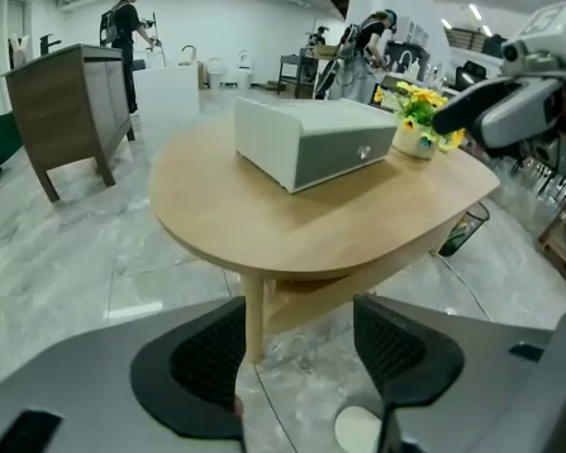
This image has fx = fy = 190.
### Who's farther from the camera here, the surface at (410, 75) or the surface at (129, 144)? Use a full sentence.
Between the surface at (410, 75) and the surface at (129, 144), the greater distance from the camera belongs to the surface at (410, 75).

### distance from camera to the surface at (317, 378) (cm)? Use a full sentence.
The z-distance from the camera to the surface at (317, 378) is 43.1 centimetres.

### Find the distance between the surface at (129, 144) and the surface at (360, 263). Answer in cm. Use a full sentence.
In the real scene, the surface at (129, 144) and the surface at (360, 263) are separated by 191.7 centimetres, point to point.

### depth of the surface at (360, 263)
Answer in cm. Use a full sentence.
From the lens, the surface at (360, 263) is about 15.0 centimetres away.

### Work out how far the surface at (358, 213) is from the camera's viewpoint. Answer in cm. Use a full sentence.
The estimated depth of the surface at (358, 213) from the camera is 19.6 centimetres.

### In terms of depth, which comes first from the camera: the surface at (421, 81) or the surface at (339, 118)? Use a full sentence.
Out of the surface at (421, 81) and the surface at (339, 118), closest to the camera is the surface at (339, 118).

